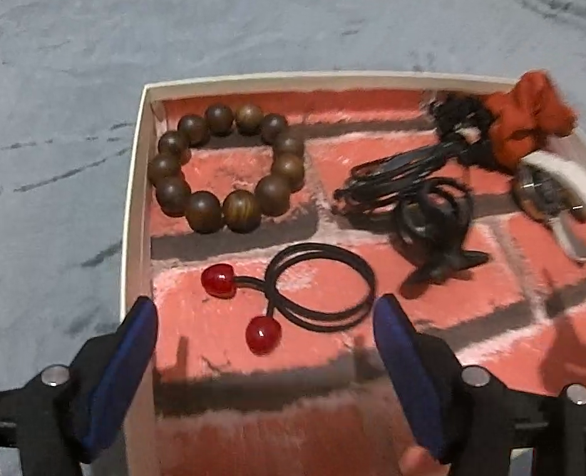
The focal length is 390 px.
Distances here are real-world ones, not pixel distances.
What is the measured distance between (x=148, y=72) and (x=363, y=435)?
303mm

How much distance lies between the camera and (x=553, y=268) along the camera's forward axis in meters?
0.209

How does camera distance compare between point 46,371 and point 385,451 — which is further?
point 385,451

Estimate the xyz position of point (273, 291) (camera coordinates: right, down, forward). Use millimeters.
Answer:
(-9, 25, 183)

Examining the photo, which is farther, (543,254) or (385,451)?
(543,254)

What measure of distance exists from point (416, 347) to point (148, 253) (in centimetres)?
14.1

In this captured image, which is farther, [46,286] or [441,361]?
[46,286]

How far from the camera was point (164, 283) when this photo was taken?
181 mm

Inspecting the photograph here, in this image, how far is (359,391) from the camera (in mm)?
161

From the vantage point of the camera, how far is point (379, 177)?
0.609 ft

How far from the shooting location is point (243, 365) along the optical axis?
164 mm

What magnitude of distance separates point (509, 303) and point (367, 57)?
0.821ft

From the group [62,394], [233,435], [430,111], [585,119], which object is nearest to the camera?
[62,394]

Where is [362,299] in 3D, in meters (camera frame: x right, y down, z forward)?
(0.035, 0.031, 0.188)

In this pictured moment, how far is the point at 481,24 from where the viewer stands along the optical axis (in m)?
0.433

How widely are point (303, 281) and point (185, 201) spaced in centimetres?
7.3

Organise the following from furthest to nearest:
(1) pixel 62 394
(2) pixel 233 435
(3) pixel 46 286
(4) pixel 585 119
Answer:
(4) pixel 585 119
(3) pixel 46 286
(2) pixel 233 435
(1) pixel 62 394

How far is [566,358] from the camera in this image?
0.174 meters

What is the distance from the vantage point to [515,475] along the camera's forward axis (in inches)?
5.44

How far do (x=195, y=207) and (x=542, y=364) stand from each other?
0.208m

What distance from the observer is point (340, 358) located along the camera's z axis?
17.0cm

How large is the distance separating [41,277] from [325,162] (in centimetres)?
18.2

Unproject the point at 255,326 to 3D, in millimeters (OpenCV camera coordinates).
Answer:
(-16, 38, 163)
